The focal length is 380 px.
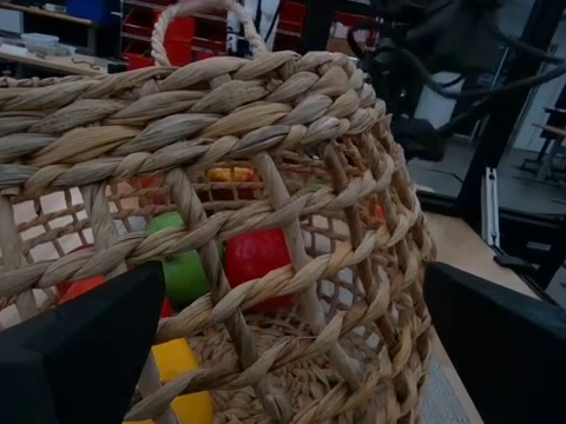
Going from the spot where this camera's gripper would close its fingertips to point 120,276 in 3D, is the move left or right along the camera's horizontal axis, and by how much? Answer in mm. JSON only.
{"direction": "left", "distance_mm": 44}

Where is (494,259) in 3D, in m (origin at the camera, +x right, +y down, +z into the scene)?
(0.336, 0.076, 0.618)

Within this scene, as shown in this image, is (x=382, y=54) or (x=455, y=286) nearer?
(x=455, y=286)

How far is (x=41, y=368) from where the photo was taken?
0.178ft

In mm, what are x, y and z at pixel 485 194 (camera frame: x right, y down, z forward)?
(355, -30, 685)

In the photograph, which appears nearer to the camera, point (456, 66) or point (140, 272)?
point (140, 272)

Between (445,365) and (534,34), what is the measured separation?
1.676ft

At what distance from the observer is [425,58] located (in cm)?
39.4

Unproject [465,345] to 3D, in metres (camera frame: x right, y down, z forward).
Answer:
(0.043, 0.031, 0.091)

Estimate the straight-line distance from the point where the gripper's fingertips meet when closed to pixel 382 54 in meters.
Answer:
0.380

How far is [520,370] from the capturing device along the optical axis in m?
0.075

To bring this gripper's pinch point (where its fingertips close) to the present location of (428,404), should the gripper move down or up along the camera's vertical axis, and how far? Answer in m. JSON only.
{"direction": "down", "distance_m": 0.135}

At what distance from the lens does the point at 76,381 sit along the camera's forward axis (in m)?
0.063

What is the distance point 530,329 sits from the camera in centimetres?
7.2

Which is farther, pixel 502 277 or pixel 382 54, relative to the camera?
pixel 502 277

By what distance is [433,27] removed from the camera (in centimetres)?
37.9

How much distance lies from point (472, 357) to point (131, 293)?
7.9 centimetres

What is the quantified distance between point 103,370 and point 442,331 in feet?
0.265

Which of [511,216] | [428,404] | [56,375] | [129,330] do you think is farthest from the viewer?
[511,216]

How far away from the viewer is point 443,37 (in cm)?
37.7

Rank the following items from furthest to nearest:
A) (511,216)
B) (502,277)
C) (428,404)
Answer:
1. (511,216)
2. (502,277)
3. (428,404)

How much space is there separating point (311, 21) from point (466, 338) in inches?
25.42

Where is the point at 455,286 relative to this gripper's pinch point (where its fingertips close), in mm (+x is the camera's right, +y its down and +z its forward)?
(36, -2, -16)

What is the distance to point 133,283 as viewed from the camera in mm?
86

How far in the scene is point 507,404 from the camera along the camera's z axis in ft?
0.257

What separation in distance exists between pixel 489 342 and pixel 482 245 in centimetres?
66.1
